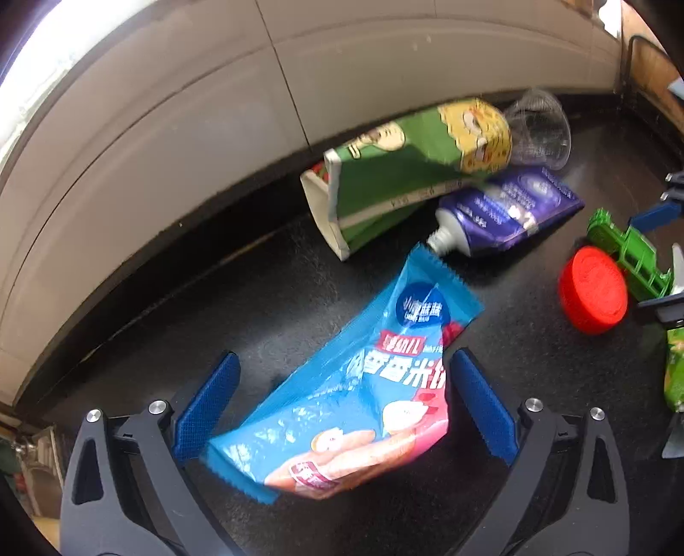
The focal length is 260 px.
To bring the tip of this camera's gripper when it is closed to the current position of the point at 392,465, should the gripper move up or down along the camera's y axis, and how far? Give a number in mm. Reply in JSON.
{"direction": "down", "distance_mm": 21}

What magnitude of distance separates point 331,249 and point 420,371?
0.320ft

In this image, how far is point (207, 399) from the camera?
0.080m

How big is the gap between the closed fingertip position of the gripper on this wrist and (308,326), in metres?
0.023

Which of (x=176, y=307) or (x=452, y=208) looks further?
(x=176, y=307)

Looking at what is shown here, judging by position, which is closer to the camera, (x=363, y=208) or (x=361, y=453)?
(x=361, y=453)

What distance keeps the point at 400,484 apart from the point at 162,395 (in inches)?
6.07

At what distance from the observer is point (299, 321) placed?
0.143 metres

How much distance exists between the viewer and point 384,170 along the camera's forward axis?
0.112 meters

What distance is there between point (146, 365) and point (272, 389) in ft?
0.361

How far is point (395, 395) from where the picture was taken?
8.1 centimetres

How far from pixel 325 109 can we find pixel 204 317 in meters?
0.154

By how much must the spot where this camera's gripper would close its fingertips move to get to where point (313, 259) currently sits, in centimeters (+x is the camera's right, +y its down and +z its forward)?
(-1.7, -4.6, 3.2)

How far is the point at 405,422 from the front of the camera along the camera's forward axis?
7.0cm

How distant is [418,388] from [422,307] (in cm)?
4.5

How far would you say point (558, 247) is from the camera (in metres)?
0.131

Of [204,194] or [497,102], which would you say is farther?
[497,102]

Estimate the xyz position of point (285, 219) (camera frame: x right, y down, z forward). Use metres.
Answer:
(-0.039, -0.039, 0.172)

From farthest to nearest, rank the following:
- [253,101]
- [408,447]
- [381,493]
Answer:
[253,101]
[381,493]
[408,447]

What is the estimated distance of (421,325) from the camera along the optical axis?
0.111 metres

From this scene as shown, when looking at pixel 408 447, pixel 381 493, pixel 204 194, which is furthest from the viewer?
pixel 204 194

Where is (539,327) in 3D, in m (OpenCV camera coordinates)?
(0.107, 0.027, 0.112)

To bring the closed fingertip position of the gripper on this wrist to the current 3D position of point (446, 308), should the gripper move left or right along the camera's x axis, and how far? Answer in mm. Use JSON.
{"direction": "right", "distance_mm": 50}

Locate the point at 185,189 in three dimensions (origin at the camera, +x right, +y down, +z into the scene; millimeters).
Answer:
(-96, -54, 134)

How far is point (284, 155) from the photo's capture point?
152mm

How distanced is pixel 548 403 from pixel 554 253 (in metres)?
0.095

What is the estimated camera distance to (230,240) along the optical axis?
16.3cm
